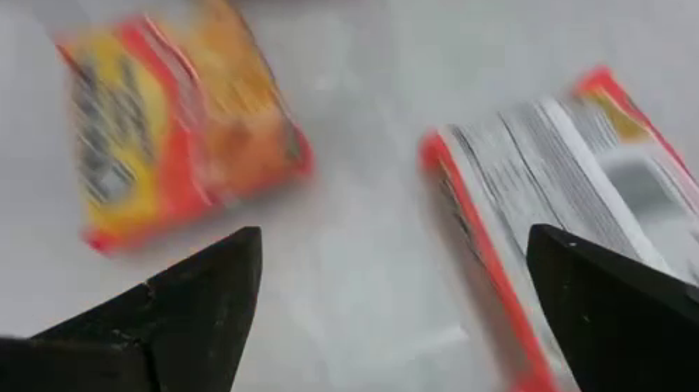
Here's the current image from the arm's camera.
**Along the viewing direction, how far away is the packet seen at <189, 141>? A rough figure will do.**
23 cm

**From the wrist camera, does the packet seen at <189, 141> show up left or right of the gripper?**
left

